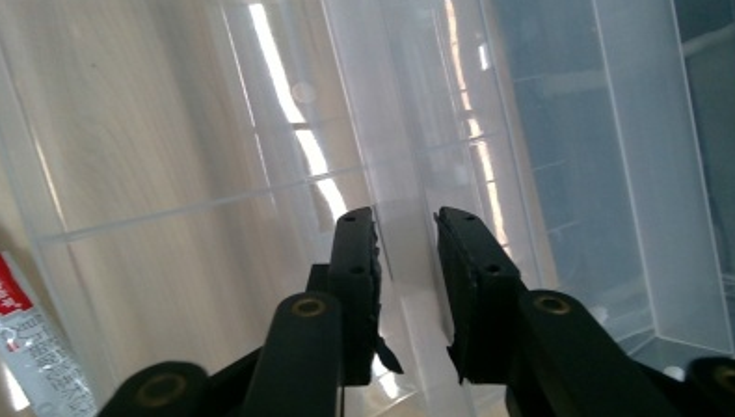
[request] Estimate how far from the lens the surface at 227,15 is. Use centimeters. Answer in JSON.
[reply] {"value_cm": 25.6}
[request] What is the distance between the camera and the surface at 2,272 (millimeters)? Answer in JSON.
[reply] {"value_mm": 188}
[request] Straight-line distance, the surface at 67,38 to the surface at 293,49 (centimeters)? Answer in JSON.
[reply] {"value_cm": 12.5}
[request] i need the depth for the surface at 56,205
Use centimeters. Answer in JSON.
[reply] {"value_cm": 21.5}
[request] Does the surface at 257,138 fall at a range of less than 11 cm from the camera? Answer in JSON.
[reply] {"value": false}
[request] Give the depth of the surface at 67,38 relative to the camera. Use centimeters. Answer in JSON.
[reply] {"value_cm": 22.0}
